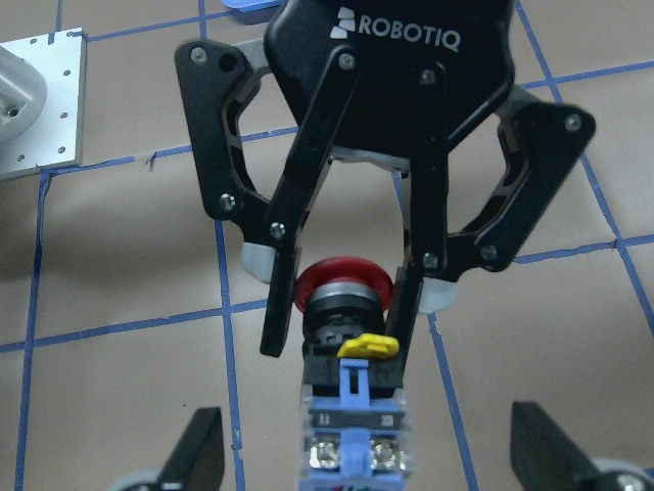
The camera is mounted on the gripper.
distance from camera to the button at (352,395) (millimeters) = 181
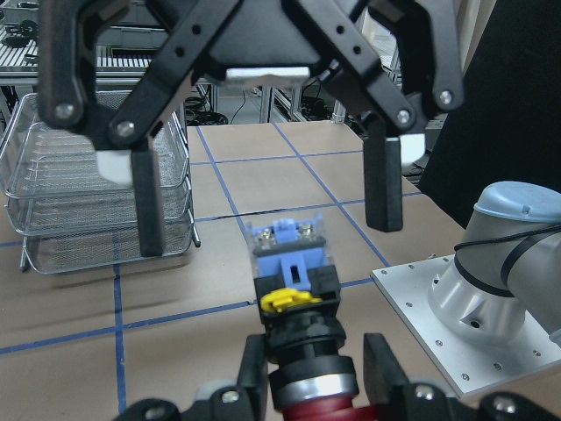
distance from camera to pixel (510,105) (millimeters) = 1263
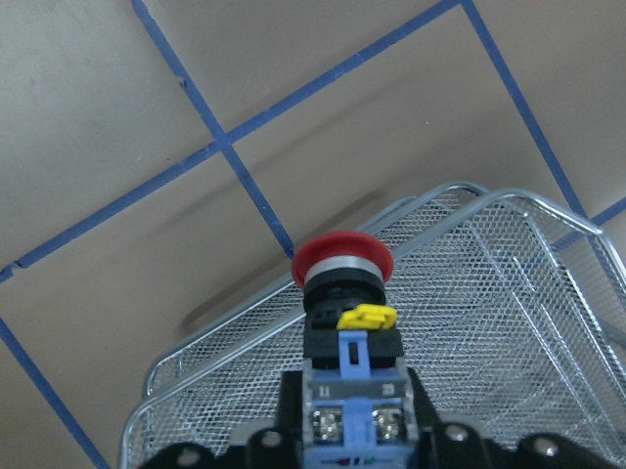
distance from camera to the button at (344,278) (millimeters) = 150
